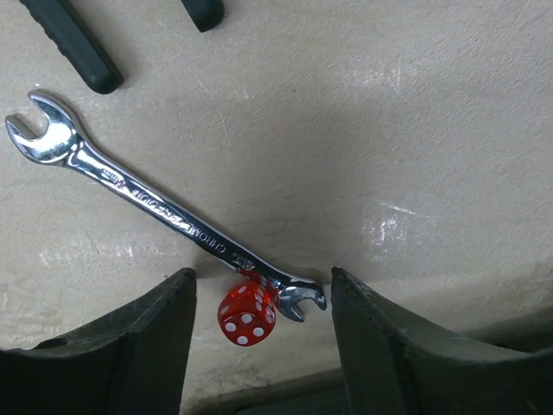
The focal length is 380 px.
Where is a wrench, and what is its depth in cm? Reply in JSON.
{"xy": [61, 149], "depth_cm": 13.3}
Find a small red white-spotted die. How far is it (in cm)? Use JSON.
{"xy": [247, 317], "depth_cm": 14.2}
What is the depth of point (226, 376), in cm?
17.6
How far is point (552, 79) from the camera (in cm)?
11.9
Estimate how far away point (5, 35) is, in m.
0.121
